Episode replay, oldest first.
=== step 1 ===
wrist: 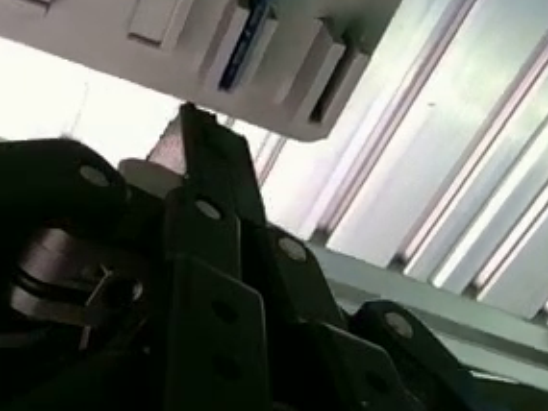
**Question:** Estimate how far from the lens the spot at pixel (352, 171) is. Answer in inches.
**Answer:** 13.1

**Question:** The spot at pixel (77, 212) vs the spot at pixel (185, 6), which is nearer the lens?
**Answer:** spot at pixel (77, 212)

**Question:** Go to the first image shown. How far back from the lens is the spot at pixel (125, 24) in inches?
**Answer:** 10.9

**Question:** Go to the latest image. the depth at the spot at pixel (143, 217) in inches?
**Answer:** 4.6

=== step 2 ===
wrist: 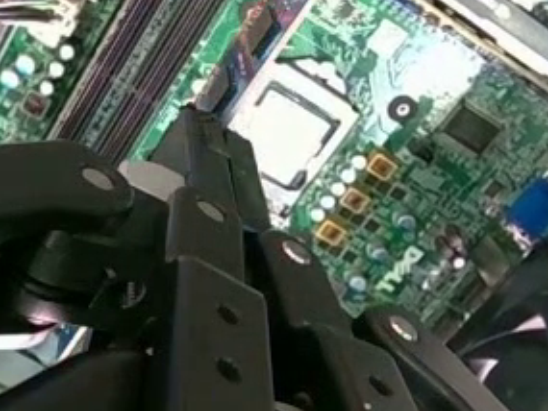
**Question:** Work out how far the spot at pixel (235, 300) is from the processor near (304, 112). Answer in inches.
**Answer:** 9.2

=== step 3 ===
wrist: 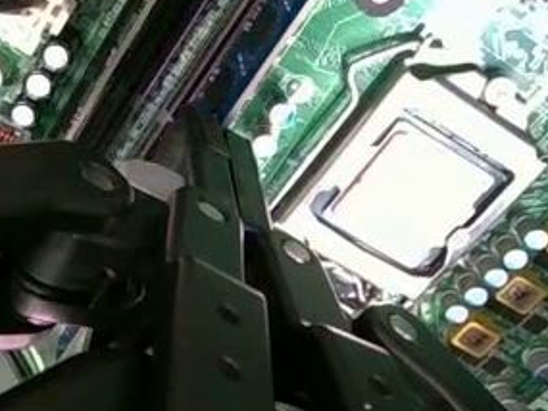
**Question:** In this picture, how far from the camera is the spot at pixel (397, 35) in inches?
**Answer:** 7.4

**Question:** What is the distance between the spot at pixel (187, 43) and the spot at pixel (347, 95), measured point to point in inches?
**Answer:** 1.6

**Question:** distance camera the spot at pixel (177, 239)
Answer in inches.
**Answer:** 4.2

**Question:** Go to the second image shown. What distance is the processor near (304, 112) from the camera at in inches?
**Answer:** 12.8

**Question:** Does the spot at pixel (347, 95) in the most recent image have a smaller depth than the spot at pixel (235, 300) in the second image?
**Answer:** No

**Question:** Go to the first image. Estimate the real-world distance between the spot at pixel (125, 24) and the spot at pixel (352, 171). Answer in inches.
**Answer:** 4.6

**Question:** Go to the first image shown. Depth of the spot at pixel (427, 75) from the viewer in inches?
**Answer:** 12.2

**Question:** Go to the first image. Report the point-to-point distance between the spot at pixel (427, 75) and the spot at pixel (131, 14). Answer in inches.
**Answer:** 4.7

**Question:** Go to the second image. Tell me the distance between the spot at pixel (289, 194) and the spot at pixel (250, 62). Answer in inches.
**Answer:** 6.4

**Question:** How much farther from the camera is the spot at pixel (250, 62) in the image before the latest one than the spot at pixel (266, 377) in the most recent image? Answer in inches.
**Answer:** 3.7

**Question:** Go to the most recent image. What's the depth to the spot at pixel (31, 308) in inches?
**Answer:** 4.2

